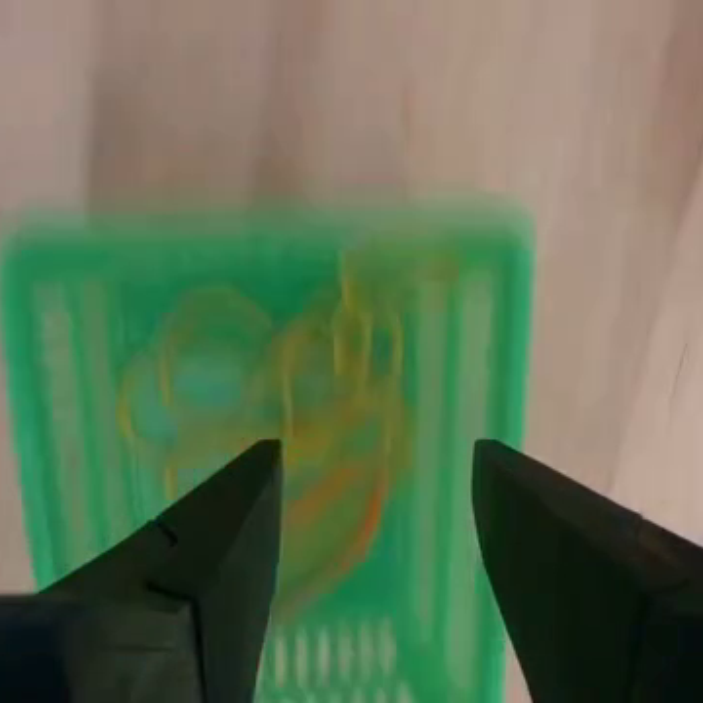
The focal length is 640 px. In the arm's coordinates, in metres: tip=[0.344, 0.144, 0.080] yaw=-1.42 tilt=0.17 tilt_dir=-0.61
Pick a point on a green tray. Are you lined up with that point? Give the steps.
Green tray: at (319, 329)
Where the gripper would land: (329, 350)
Gap right in the picture: about -0.003 m
Gap up in the picture: about 0.008 m
Picture right, in the arm's axes = (cos(yaw), sin(yaw)) = (cos(-1.42), sin(-1.42)) = (0.150, -0.989)
Picture up, in the arm's axes = (-sin(yaw), cos(yaw)) = (0.989, 0.150)
Move = gap right * picture right + gap up * picture up = -0.003 * (0.150, -0.989) + 0.008 * (0.989, 0.150) = (0.007, 0.004) m
Target = tip + move = (0.344, 0.144) + (0.007, 0.004) = (0.351, 0.148) m
Length of the move = sqrt(0.007^2 + 0.004^2) = 0.008 m
Lined up (within 0.02 m)? 0.008 < 0.02, so yes
